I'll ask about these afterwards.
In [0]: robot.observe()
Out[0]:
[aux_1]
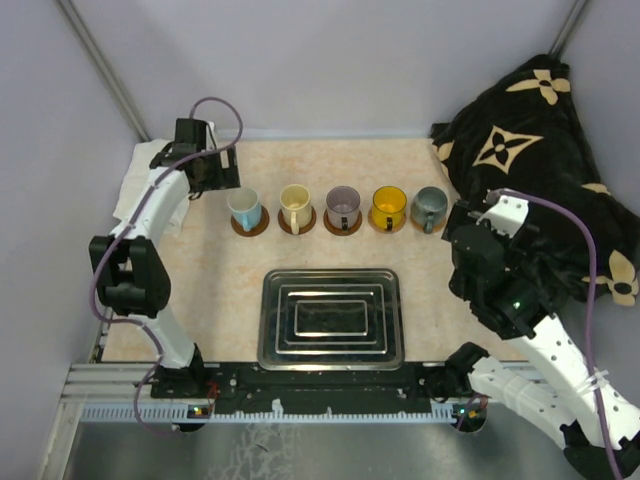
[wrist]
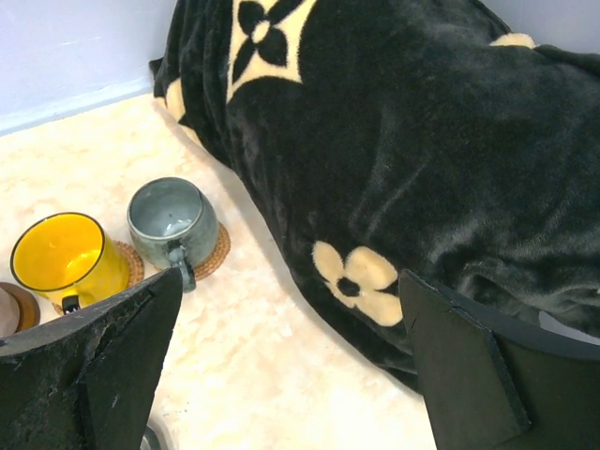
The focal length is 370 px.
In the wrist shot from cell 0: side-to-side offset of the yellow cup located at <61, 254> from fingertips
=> left by 10.4 inches
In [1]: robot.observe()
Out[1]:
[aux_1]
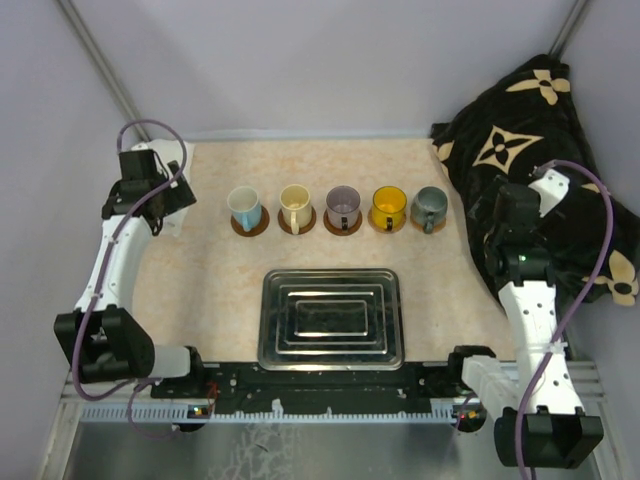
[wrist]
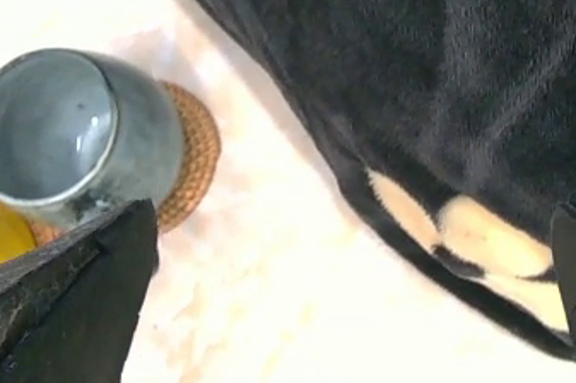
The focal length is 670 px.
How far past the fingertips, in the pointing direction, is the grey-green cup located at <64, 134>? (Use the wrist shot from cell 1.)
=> 6.5 inches
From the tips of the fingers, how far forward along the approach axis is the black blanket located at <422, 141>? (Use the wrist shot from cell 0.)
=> 5.1 inches
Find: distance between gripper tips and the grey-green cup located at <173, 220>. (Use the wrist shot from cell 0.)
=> 14.0 inches
